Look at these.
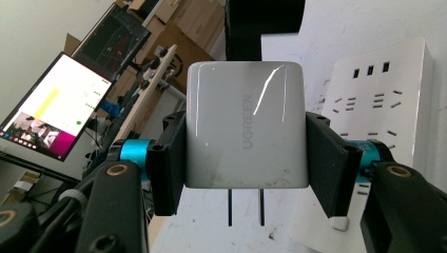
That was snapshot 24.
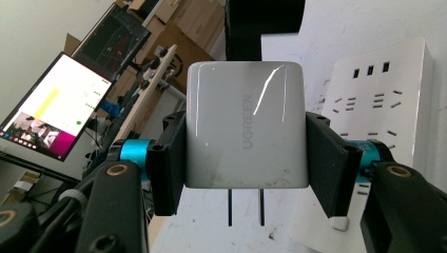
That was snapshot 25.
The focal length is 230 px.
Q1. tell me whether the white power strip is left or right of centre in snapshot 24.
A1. Right.

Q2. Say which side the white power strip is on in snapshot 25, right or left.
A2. Right.

